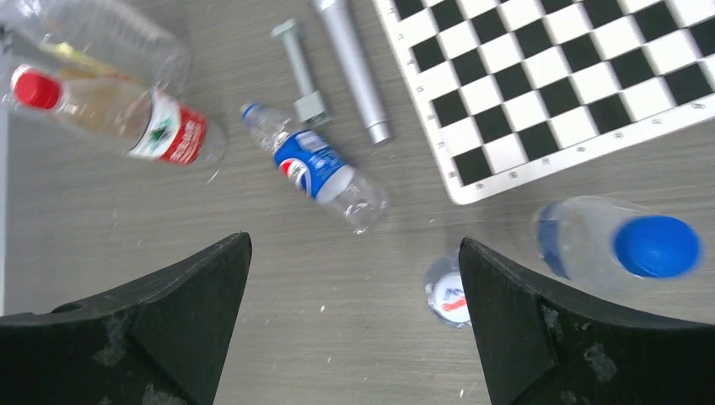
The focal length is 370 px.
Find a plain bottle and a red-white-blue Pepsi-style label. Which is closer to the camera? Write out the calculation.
Plain bottle: at (614, 246), depth ≈ 18.7 cm
Red-white-blue Pepsi-style label: at (309, 162), depth ≈ 41.5 cm
Compare the depths: 18.7 < 41.5
Answer: plain bottle
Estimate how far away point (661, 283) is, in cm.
36.0
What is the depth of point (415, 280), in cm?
42.7
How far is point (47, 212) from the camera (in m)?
0.600
